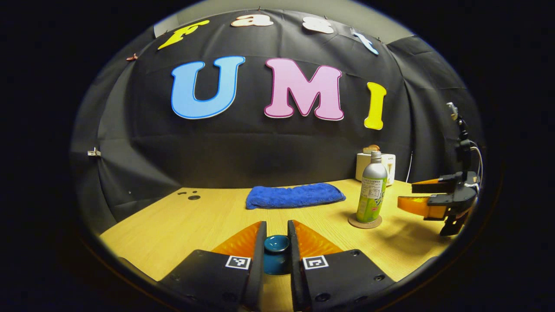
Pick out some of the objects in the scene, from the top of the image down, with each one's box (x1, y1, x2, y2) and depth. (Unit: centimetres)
blue letter U: [171, 56, 245, 119]; 43.3 cm
pink letter M: [264, 58, 344, 120]; 51.2 cm
yellow letter I: [364, 82, 387, 130]; 63.6 cm
green aluminum bottle: [356, 151, 388, 223]; 25.9 cm
white box: [355, 153, 395, 186]; 64.3 cm
blue towel: [246, 183, 346, 209]; 49.1 cm
round cork coaster: [348, 213, 382, 229]; 30.0 cm

